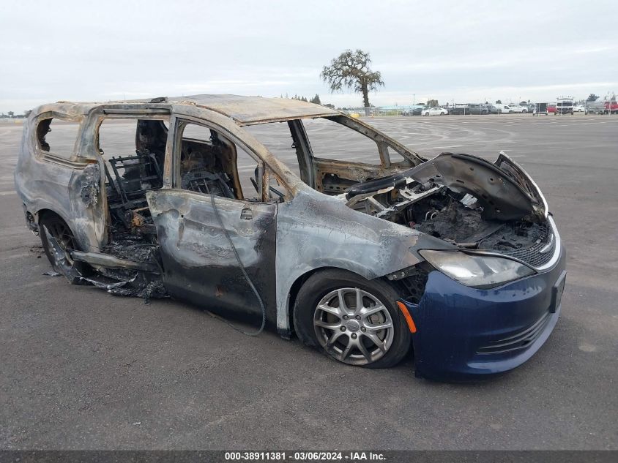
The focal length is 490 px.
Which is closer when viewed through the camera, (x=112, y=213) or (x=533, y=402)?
(x=533, y=402)

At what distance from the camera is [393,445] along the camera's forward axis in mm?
2575

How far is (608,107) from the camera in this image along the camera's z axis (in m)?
50.0

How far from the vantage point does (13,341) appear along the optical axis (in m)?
3.77

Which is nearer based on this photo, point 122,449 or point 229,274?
point 122,449

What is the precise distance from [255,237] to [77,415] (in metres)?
1.54

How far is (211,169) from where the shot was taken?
5312mm

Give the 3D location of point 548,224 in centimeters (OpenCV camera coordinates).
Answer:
(189, -6, 383)

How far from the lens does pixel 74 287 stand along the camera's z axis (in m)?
4.91

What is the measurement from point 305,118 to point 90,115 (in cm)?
200

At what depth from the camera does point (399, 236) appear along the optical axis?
9.65ft

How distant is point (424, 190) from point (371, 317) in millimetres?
1597

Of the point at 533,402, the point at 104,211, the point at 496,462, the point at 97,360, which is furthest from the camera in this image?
the point at 104,211

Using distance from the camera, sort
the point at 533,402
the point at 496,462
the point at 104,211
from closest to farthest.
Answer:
the point at 496,462 < the point at 533,402 < the point at 104,211

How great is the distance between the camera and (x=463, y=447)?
100 inches

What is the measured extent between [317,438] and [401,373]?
847 millimetres

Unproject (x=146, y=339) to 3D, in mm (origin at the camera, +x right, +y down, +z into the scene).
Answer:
(-1263, 844, 3782)

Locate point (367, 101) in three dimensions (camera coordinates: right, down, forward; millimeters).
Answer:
(7406, -16584, 61817)

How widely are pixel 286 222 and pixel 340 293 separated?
1.95ft

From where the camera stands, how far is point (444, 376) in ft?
9.79

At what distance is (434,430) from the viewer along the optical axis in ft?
8.79

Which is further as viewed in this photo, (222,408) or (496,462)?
(222,408)

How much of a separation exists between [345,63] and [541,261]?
2437 inches
